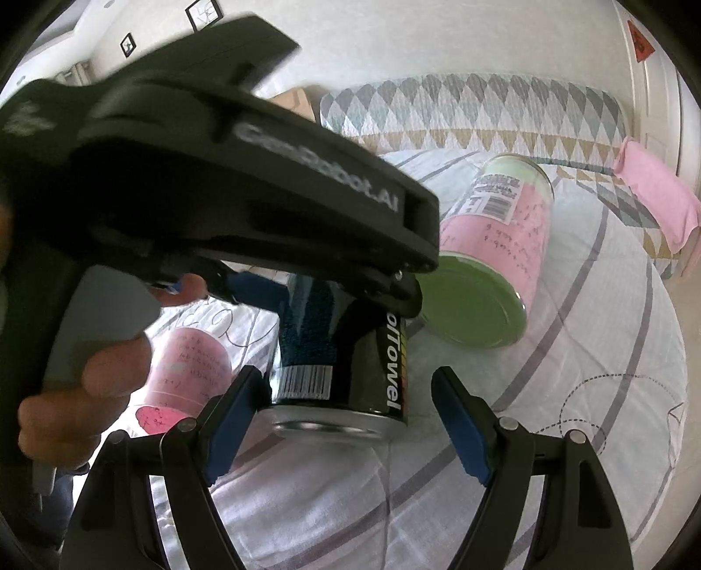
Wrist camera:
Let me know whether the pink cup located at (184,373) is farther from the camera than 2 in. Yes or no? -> yes
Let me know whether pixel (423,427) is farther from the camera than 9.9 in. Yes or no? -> no
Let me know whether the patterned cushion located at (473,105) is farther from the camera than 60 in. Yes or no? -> no
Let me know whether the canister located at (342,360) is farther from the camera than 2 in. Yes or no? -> yes
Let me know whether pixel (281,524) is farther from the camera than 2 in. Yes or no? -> yes
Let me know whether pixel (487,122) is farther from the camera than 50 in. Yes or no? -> no
